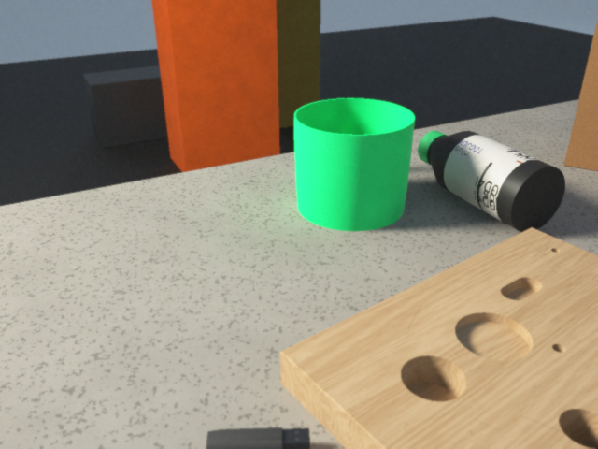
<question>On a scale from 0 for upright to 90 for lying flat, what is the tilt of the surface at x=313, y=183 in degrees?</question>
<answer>2°</answer>
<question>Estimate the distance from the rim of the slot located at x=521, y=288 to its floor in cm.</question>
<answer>0.7 cm</answer>
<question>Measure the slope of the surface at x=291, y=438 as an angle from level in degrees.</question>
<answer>1°</answer>
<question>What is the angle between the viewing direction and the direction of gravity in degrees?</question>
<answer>62°</answer>
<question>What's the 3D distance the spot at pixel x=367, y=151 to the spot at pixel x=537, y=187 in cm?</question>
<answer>12.8 cm</answer>
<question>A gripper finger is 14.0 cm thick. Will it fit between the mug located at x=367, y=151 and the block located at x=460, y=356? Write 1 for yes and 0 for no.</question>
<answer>0</answer>
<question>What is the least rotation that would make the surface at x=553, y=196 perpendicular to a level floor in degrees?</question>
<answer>0°</answer>
